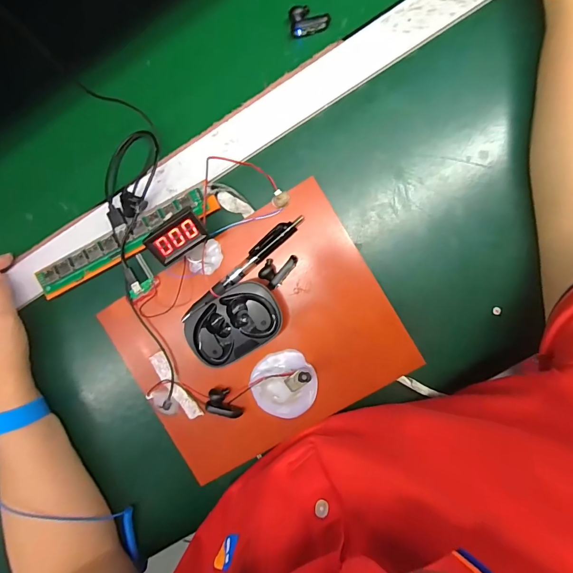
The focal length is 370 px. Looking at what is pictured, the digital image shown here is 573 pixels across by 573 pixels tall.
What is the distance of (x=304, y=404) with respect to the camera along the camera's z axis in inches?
13.69

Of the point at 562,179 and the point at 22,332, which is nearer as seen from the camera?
the point at 562,179

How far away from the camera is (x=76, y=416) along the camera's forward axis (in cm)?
38.4

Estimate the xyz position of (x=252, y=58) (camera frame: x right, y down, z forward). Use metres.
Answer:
(-0.033, -0.221, 0.355)

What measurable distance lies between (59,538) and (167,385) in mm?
169

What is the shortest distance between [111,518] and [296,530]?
0.703 ft

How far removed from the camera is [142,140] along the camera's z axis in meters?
0.36

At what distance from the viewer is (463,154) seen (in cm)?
33.2

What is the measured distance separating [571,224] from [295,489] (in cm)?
30.3

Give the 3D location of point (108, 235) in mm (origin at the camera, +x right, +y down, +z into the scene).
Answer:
(-172, -49, 353)

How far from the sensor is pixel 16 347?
35.1 cm

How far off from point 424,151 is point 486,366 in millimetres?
207

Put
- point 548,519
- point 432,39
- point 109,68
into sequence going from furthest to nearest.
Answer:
point 109,68, point 432,39, point 548,519

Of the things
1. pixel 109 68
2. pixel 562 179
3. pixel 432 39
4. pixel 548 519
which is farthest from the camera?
pixel 109 68

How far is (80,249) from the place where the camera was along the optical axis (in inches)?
14.05

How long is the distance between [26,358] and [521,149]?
1.642 feet

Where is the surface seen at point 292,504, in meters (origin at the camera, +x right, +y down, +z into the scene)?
(0.005, 0.174, 0.292)

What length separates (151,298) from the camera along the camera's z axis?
0.36 metres

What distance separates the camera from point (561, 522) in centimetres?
17.3

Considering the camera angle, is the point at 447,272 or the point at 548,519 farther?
the point at 447,272

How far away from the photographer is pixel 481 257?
1.121ft

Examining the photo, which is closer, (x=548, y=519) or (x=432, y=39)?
(x=548, y=519)

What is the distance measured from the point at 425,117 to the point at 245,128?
0.17 m
